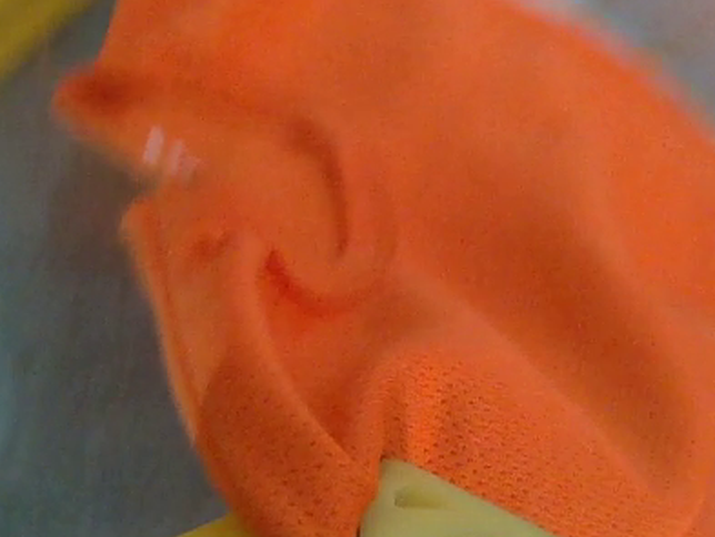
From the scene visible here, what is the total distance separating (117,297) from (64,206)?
0.058 meters

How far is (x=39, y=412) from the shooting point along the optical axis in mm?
349

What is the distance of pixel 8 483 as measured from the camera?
1.094 ft

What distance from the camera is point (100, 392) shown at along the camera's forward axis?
36.6 cm

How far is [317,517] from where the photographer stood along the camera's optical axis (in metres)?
0.077

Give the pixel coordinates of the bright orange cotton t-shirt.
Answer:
[524,273]

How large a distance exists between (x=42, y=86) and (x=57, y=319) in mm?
139

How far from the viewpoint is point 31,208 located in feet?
1.240

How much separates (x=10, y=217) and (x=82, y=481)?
0.142 m

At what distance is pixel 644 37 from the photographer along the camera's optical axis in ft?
1.801

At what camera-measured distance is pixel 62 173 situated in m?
0.392

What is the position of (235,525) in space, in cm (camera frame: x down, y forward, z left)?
(2.7, 7.6, 1.3)

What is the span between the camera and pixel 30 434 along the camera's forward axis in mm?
344

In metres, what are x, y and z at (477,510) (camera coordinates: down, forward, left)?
(0.026, 0.078, -0.013)

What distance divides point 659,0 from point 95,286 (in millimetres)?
436
